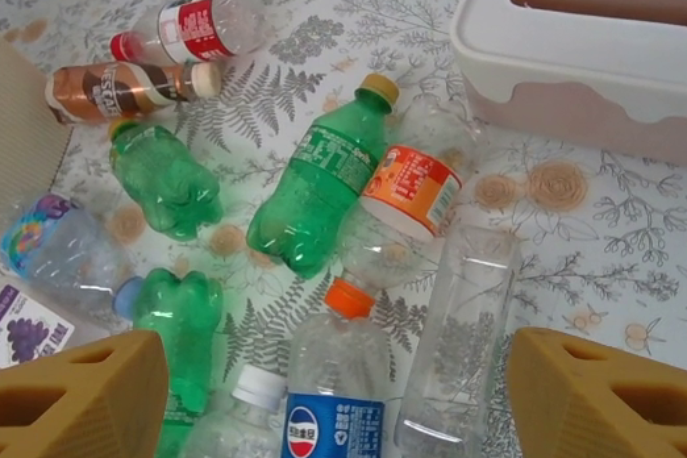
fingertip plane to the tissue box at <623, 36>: 234 mm.
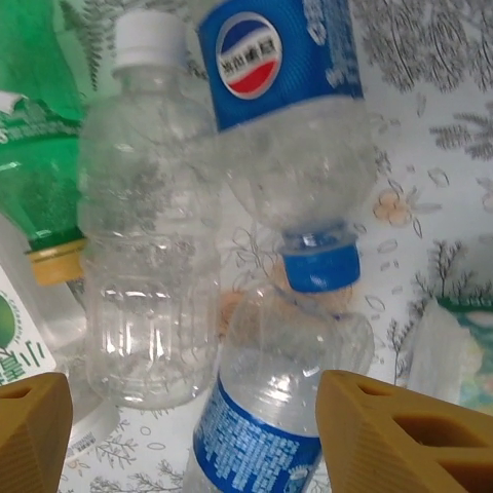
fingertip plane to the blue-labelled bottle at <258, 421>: 43 mm.
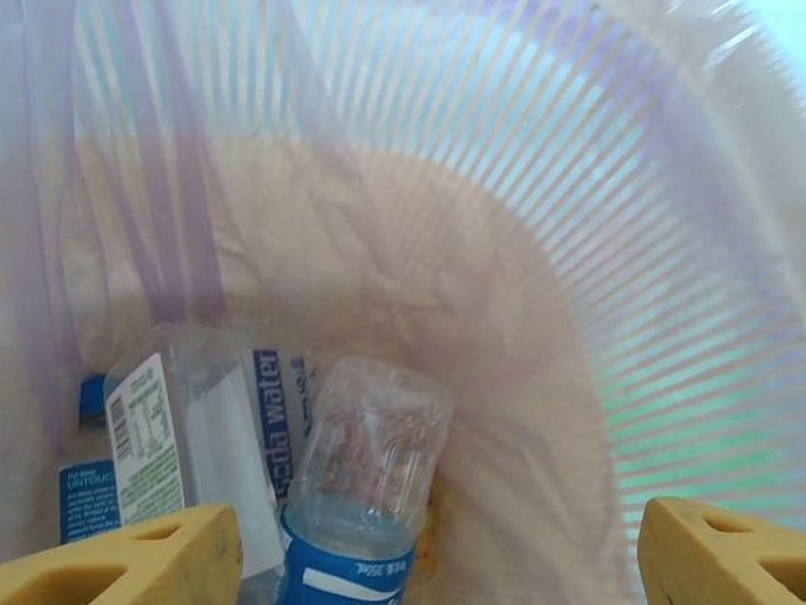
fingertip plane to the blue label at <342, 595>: 93 mm.
